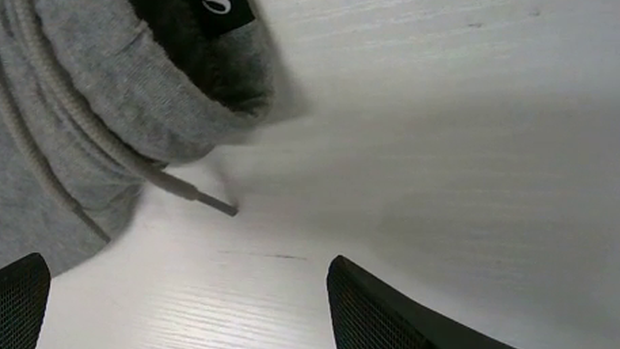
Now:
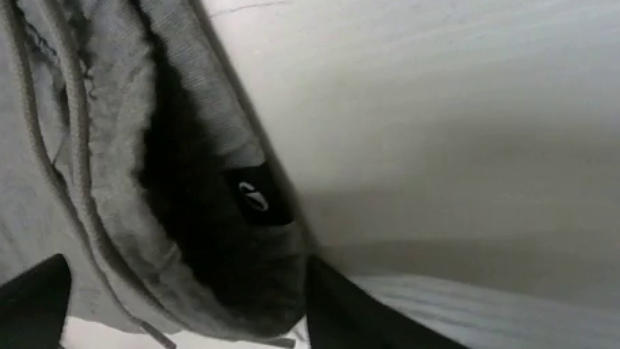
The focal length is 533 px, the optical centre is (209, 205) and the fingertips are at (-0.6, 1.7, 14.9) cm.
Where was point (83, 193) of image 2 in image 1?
[25, 13]
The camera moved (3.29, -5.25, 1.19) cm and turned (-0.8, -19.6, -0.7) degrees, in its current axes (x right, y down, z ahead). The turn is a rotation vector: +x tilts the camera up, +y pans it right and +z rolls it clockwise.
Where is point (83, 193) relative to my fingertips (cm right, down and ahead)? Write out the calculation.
Match in image 1: (25, 13)
Lens distortion: small
Without the rotation = (25, 13) rotated by (0.8, 19.6, 0.7) degrees = (216, 14)
Disparity in y = 14 - 193 = -179 px
Pixels from centre = 14 - 205 = -191 px
Depth = (focal length * move down - pixels from centre * move ahead) / disparity = (533 * (-5.25) - (-191) * 1.19) / (-179) = (-2798.25 - (-227.29)) / (-179) = -2570.96 / (-179) = 14.4 cm
Right of the camera = (x - centre x) * depth / focal length = (83 - 209) * 14.4 / 533 = -3.4 cm
Down from the camera = (y - centre y) * depth / focal length = (193 - 205) * 14.4 / 533 = -0.3 cm
Offset = (right, down, depth) - fingertips = (-3.4, -0.3, 14.4) - (-0.6, 1.7, 14.9) = (-2.8, -2.0, -0.5) cm
Between the fingers? maybe
